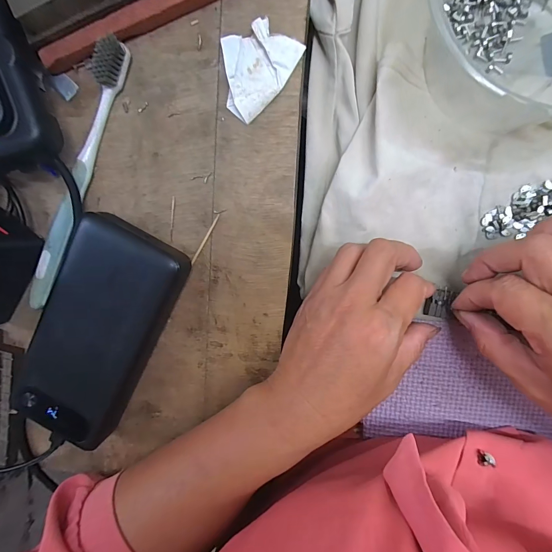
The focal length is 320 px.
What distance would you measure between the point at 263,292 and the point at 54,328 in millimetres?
142

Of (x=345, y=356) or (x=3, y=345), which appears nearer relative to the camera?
(x=345, y=356)

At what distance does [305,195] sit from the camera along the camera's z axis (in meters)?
0.239

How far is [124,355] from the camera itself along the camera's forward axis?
0.684ft

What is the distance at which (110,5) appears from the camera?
18.5 cm

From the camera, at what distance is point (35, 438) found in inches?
10.09

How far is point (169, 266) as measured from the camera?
0.197m

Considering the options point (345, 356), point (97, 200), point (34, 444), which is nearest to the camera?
point (345, 356)

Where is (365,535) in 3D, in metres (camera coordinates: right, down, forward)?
(0.042, 0.121, 0.149)

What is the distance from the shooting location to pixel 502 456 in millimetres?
210

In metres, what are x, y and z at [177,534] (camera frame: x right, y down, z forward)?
(-0.056, 0.147, 0.182)

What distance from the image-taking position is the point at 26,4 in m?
0.175

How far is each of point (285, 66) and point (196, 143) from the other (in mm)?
71

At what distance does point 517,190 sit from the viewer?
0.693ft

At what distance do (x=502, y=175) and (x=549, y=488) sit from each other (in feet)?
0.687

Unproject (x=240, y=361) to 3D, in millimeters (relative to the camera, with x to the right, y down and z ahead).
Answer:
(-25, 61, 227)

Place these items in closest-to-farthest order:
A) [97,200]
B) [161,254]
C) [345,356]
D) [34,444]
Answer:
1. [345,356]
2. [161,254]
3. [97,200]
4. [34,444]

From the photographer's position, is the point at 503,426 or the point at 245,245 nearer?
the point at 245,245

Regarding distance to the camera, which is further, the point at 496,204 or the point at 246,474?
the point at 496,204

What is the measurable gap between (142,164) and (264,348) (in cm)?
14.9

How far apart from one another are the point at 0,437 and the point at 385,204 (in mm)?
337

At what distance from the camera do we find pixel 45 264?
219 mm

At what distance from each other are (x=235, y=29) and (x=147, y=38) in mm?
56
